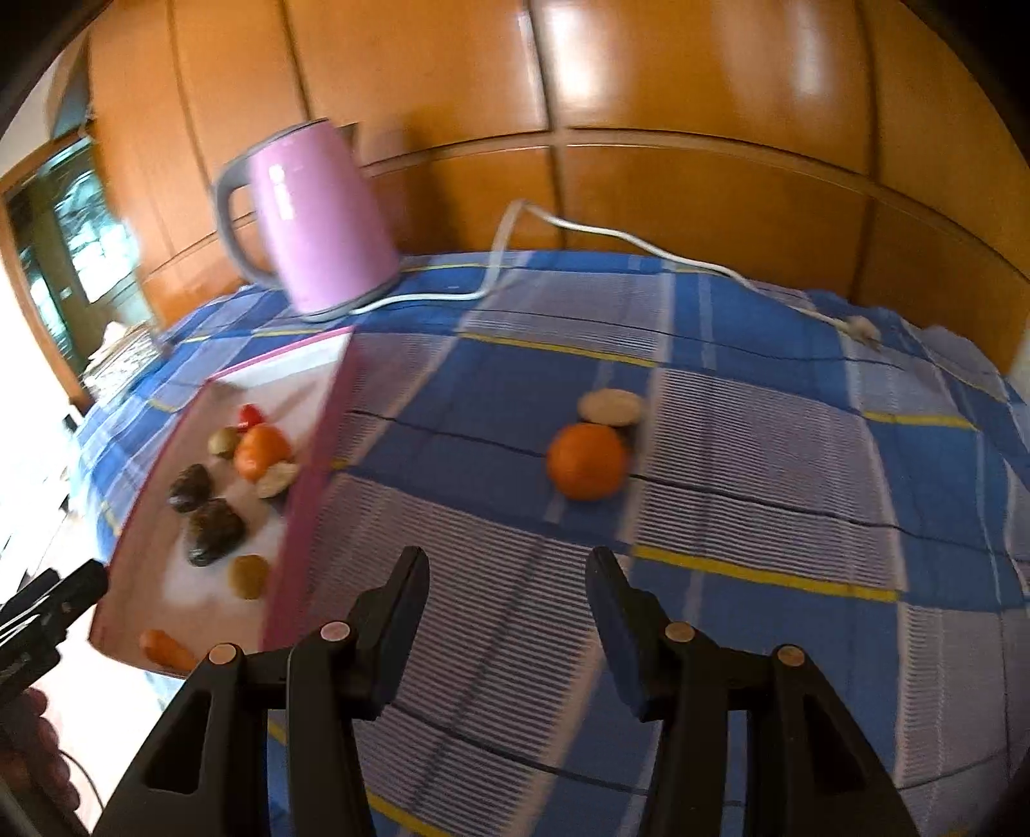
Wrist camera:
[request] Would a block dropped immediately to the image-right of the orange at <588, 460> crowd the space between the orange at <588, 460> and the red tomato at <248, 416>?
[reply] No.
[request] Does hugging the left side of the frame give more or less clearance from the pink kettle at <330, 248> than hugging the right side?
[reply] Less.
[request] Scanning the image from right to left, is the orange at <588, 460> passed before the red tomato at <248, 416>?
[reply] Yes.
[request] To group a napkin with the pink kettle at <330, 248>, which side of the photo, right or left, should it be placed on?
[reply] Left.
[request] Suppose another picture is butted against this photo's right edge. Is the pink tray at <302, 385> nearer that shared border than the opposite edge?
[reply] No.
